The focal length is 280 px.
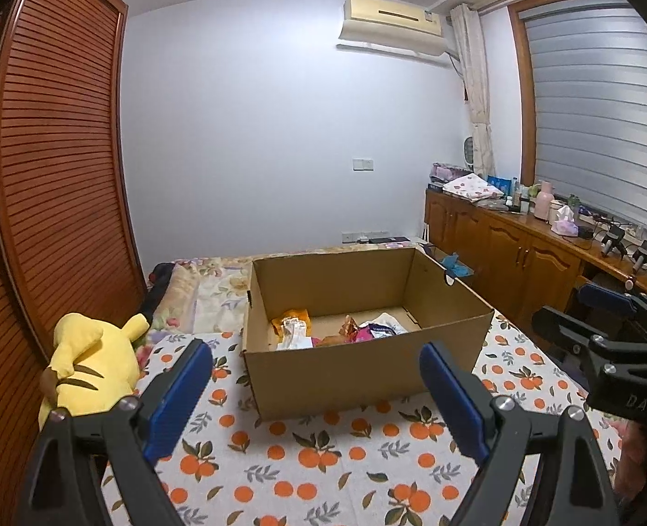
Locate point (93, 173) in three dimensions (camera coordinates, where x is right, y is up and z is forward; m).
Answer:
(-0.856, 0.340, 0.759)

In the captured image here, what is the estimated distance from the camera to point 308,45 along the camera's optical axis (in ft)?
5.553

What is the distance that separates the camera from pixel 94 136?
72.4cm

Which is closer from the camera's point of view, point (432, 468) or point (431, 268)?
point (432, 468)

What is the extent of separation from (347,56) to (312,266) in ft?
6.800

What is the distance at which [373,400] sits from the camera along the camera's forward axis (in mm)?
332

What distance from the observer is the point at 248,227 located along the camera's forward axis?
2.180 metres

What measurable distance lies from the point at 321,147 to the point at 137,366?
1.921m

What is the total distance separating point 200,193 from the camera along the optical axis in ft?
6.517

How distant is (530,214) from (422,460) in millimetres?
1892

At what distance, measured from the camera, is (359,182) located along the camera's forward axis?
7.278 ft

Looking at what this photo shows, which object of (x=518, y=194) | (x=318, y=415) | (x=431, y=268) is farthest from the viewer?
(x=518, y=194)

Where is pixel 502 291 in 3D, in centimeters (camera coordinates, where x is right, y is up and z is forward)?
(115.0, -17.8, 154.7)

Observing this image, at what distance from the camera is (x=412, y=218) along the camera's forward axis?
2437 millimetres

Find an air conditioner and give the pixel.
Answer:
[391, 20]

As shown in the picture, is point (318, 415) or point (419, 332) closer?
point (419, 332)

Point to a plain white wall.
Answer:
(273, 143)

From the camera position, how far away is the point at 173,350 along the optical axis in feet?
1.394

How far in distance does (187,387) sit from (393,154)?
2372mm
